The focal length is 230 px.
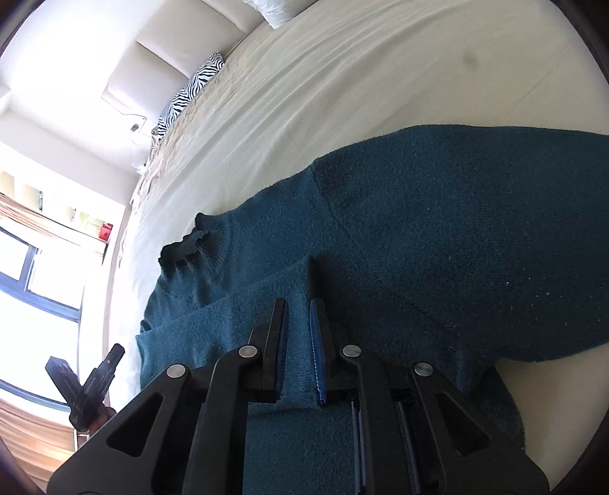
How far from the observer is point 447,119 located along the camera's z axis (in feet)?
0.370

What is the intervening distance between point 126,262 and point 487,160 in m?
0.740

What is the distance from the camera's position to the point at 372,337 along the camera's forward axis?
0.394 feet

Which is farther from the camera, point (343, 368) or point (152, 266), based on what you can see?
point (152, 266)

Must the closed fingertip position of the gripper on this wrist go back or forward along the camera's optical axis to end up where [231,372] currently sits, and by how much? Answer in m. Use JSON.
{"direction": "back", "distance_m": 0.064}

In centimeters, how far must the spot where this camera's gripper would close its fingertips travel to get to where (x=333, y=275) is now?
3.3

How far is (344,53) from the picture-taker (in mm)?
207

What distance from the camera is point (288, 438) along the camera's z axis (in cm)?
11.7

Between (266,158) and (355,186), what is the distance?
0.364 ft

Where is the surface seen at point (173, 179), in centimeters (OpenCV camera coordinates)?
(-28.2, -15.2, 45.5)

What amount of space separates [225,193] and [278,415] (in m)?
0.225

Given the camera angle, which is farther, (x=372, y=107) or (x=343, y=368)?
(x=372, y=107)

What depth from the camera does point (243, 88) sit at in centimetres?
40.1

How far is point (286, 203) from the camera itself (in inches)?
7.55

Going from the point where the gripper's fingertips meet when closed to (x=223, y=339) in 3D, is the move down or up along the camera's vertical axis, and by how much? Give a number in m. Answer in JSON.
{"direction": "down", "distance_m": 0.035}

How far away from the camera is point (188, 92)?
0.971 m

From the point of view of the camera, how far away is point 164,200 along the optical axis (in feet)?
1.433

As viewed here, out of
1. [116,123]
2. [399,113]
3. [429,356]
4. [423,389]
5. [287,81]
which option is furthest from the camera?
[116,123]

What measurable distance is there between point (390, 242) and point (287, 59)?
1.244 feet

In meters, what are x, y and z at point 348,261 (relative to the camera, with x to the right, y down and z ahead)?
(0.029, 0.009, 0.144)

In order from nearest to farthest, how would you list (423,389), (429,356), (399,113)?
(423,389)
(429,356)
(399,113)

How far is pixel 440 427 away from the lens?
0.135ft

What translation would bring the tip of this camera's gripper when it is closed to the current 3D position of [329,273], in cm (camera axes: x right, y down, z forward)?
(1.6, -2.0, 2.1)

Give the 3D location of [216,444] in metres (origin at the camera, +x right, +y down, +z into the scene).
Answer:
(-0.020, 0.046, 0.039)

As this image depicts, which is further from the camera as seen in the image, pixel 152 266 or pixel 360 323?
pixel 152 266

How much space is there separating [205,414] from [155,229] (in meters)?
0.449

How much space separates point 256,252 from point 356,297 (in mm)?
97
